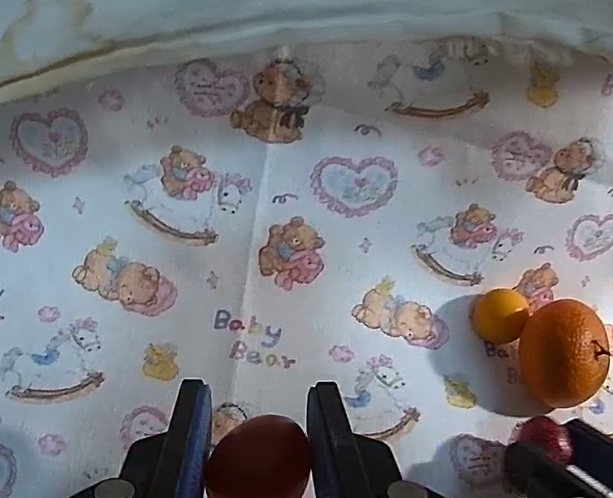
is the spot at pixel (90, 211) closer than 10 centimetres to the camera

No

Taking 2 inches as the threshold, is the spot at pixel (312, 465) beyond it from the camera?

Yes

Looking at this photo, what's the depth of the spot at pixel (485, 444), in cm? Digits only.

20.1

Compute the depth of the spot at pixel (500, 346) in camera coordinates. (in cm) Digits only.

24.4

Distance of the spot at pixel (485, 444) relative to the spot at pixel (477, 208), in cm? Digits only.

10.4

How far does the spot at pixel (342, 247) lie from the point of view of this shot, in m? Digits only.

0.237

